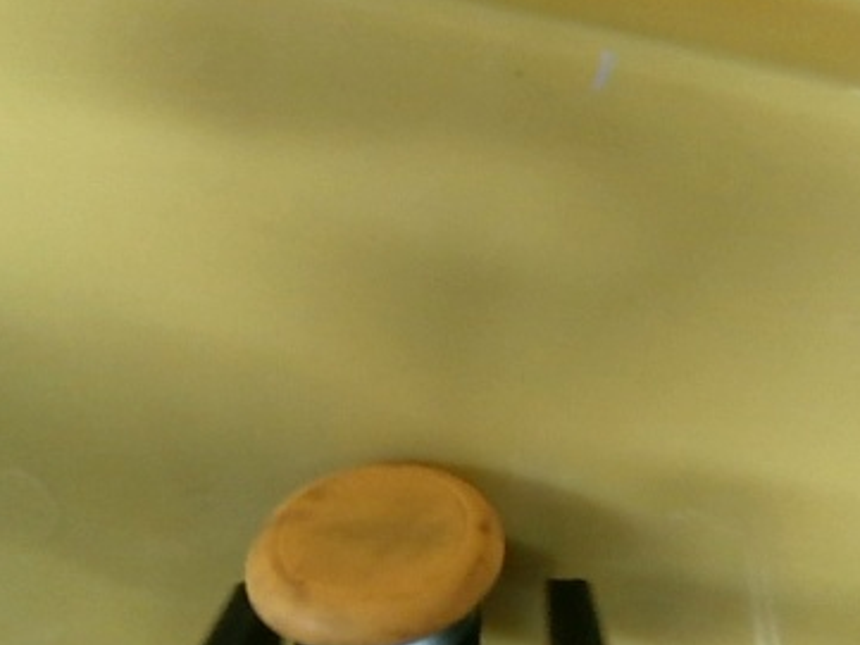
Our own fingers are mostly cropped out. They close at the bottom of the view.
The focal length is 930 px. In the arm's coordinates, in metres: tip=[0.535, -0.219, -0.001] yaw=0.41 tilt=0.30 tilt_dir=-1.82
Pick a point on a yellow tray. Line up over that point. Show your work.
Yellow tray: pixel (225, 115)
Going straight down, the gripper lands at: (411, 627)
Gap right in the picture ≈ -0.025 m
Gap up in the picture ≈ 0.090 m
Picture right, in the arm's axes = (cos(yaw), sin(yaw)) = (cos(0.41), sin(0.41)) = (0.917, 0.399)
Picture up, in the arm's axes = (-sin(yaw), cos(yaw)) = (-0.399, 0.917)
Move = gap right × picture right + gap up × picture up = -0.025 × (0.917, 0.399) + 0.090 × (-0.399, 0.917) = (-0.059, 0.073) m
Goal = tip + move = (0.535, -0.219) + (-0.059, 0.073) = (0.476, -0.146) m
Length of the move = √((-0.059)² + 0.073²) = 0.094 m
Lined up before the move (within 0.02 m)? 0.094 ≥ 0.02, so no
